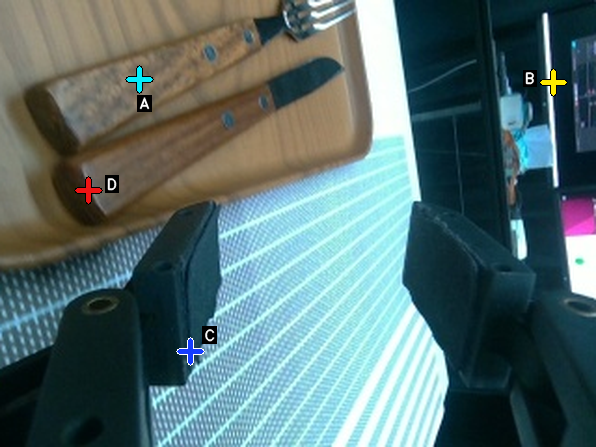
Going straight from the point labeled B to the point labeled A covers 1.626 metres.
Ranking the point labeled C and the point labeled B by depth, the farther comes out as the point labeled B.
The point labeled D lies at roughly 0.090 metres from the camera.
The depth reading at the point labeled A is 0.106 metres.
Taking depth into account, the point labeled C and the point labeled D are 0.044 metres apart.
